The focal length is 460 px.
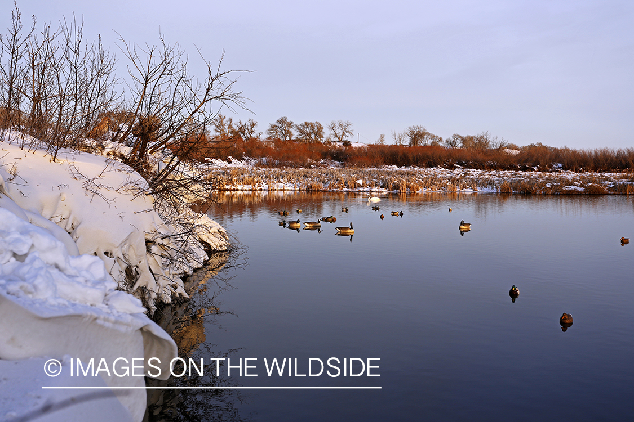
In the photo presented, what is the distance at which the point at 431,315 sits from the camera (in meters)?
8.63

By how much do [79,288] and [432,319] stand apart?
6190 mm

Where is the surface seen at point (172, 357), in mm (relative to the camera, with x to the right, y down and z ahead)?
(-1591, 1613, 5078)

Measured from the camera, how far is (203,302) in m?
9.63

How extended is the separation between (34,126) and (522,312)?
974 centimetres

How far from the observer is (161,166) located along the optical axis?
38.7ft

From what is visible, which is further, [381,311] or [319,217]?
[319,217]

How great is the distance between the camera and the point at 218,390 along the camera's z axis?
5.97m

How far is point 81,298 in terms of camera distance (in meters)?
4.05

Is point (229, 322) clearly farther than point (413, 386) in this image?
Yes

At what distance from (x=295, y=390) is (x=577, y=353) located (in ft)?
14.6

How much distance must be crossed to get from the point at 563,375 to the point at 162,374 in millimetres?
5291

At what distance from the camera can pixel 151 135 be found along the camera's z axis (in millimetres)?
9891

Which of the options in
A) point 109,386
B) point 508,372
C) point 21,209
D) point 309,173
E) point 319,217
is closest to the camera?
point 109,386

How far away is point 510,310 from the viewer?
8969 mm

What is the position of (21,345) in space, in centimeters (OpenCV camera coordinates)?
(-225, 103, 350)

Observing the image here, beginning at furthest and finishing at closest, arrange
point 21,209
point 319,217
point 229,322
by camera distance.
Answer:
point 319,217
point 229,322
point 21,209

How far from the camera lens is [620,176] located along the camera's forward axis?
4278cm

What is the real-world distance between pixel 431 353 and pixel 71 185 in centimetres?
612

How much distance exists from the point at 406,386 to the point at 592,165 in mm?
54525

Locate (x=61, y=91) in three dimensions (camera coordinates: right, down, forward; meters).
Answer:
(-5.02, -2.35, 9.05)

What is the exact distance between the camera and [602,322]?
8.31 metres

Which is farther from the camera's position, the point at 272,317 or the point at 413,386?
the point at 272,317
